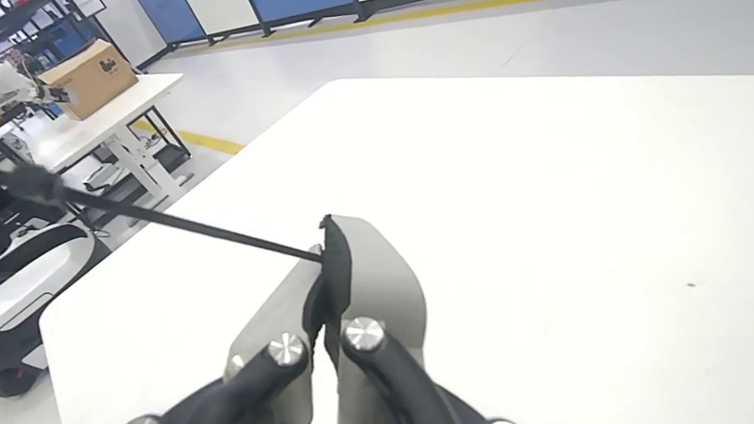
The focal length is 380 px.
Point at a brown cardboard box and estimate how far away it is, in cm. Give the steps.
Location: (93, 76)
Endpoints: (74, 56), (106, 102)
Apparent size = √((106 − 74)² + (102 − 56)²) = 56 px
Real size ≈ 20.5 cm
Distance = focal length × real size / apparent size = 380 × 20.5 / 56 = 139.1 cm
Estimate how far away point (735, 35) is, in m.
1.243
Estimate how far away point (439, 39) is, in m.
2.072
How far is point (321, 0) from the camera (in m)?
2.938
